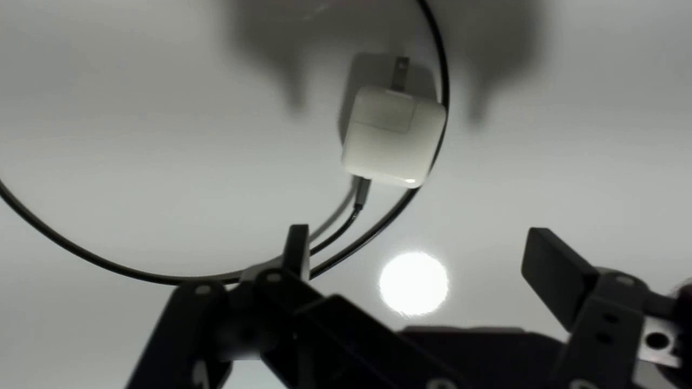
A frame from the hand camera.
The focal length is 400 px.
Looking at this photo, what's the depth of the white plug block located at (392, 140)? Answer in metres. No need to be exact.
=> About 0.20 metres.
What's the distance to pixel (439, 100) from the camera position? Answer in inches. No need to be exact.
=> About 9 inches.
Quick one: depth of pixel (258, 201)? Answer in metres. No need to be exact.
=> About 0.24 metres.
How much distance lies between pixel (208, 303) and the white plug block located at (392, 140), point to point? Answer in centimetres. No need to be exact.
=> About 12 centimetres.
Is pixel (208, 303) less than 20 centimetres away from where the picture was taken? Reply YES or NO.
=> YES.
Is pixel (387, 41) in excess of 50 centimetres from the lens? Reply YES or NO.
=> NO.
